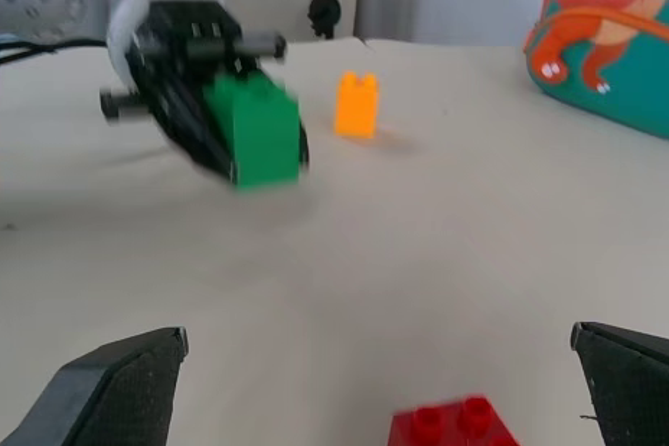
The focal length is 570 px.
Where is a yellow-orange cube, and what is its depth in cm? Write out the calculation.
Position in the image: (358, 106)
Edge pixels: (354, 139), (357, 75)
Apparent size = sqrt((357 - 354)^2 + (139 - 75)^2) = 64 px
Physical size ≈ 4.8 cm
Distance = focal length * physical size / apparent size = 570 * 4.8 / 64 = 42.8 cm
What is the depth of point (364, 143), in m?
0.444
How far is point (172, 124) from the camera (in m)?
0.260
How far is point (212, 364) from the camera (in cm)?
22.7
